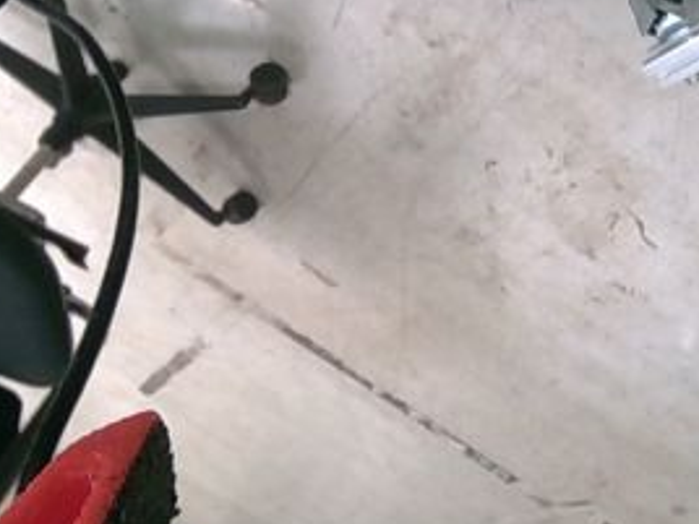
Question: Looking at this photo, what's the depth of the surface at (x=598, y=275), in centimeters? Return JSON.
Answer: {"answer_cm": 176.2}

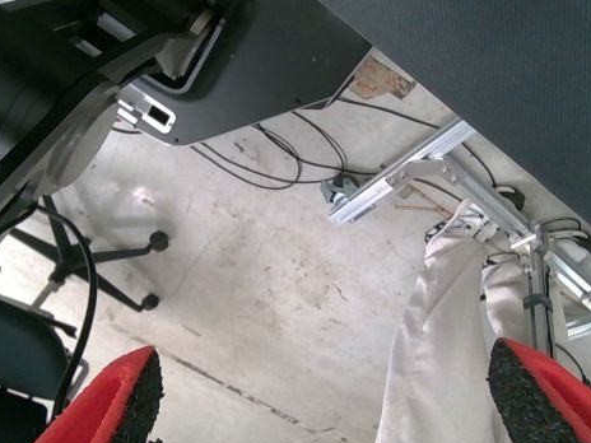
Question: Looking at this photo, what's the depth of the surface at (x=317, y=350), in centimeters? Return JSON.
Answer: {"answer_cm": 203.7}

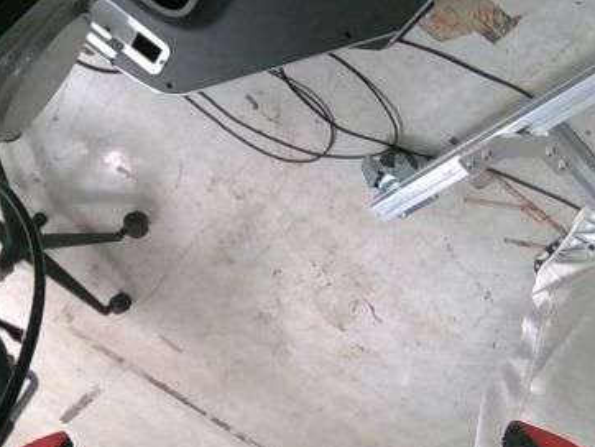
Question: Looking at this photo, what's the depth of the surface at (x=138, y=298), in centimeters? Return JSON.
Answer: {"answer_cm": 201.8}

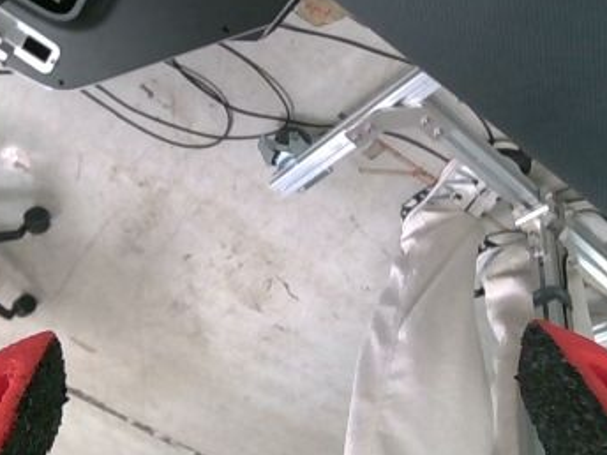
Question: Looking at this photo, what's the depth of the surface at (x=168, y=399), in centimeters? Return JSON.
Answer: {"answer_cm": 235.4}

